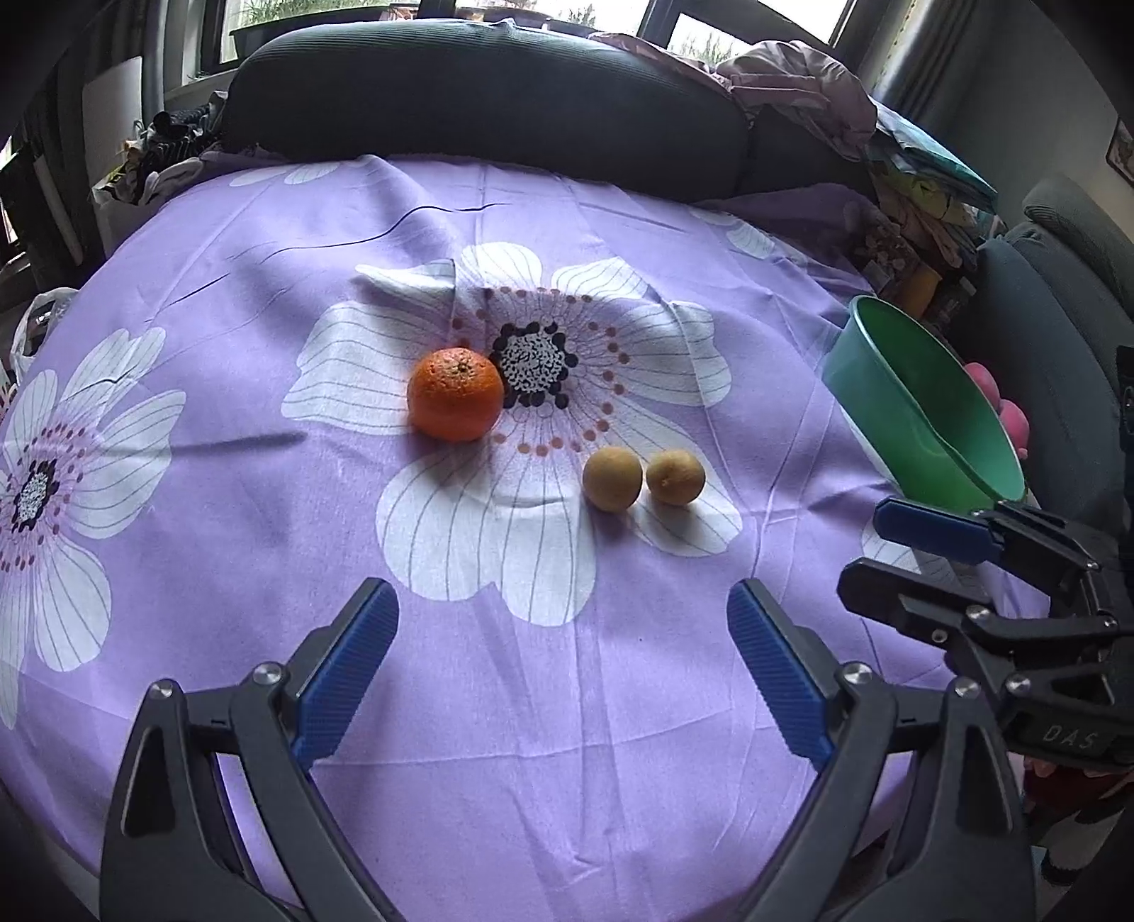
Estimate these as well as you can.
The width across the orange mandarin works out to 4.1 centimetres.
The straight-line distance between the orange mandarin at pixel (456, 394) and the purple flowered tablecloth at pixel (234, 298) is 18.5 centimetres.
By my estimate, the purple flowered tablecloth is 19.9 centimetres from the camera.
The camera is separated from the green bowl by 18.2 centimetres.
